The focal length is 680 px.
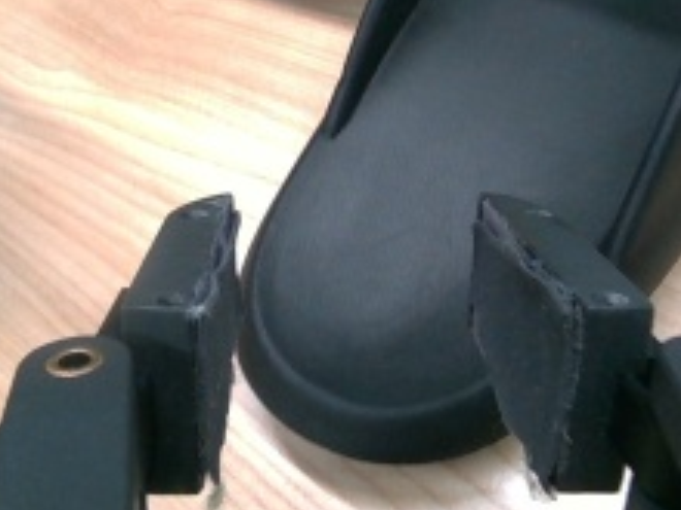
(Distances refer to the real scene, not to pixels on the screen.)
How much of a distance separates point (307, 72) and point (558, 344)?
0.185 m

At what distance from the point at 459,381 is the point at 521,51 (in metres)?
0.097

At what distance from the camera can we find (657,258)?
15.8 centimetres

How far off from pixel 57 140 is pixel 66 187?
26mm

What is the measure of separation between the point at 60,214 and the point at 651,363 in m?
0.201

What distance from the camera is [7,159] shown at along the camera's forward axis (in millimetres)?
246

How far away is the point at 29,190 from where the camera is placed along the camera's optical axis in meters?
0.234

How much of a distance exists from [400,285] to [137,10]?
198 millimetres

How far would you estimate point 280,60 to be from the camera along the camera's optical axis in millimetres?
247

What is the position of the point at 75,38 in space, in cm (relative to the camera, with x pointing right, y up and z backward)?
(-11.5, 9.4, -28.1)

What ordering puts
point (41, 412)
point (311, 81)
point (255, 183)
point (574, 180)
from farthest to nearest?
point (311, 81) > point (255, 183) > point (574, 180) > point (41, 412)

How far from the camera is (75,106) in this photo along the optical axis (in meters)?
0.255

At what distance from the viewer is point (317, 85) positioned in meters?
0.236

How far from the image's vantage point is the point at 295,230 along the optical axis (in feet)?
0.564

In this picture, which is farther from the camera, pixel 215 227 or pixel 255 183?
pixel 255 183

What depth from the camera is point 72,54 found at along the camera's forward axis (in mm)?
274

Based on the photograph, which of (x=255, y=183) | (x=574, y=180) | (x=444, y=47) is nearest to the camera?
(x=574, y=180)

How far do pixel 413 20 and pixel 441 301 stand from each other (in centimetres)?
9.6

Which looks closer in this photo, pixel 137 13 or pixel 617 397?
pixel 617 397

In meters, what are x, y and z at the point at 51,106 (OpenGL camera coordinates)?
(-0.115, 0.059, -0.258)

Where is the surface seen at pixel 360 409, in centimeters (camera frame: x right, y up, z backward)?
(0.4, -3.3, -14.6)

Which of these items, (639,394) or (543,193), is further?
(543,193)

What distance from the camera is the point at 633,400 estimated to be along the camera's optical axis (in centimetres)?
7.2
